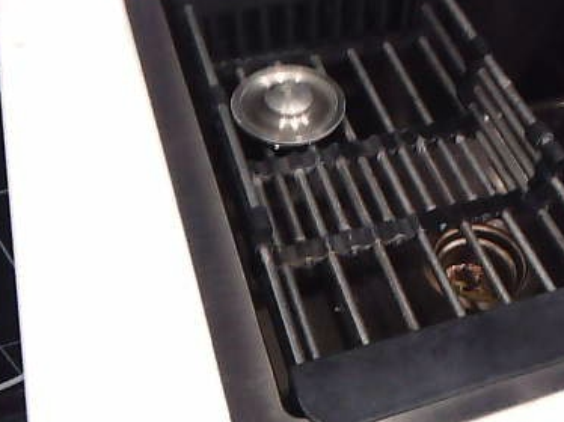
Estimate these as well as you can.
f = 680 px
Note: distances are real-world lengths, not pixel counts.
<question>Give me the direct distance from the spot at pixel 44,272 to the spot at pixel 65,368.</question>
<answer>5.9 cm</answer>
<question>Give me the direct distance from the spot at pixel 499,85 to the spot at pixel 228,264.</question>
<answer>23.6 cm</answer>
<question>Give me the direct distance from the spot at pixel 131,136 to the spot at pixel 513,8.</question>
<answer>38.6 cm</answer>
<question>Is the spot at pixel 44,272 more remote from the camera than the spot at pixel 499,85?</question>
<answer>No</answer>
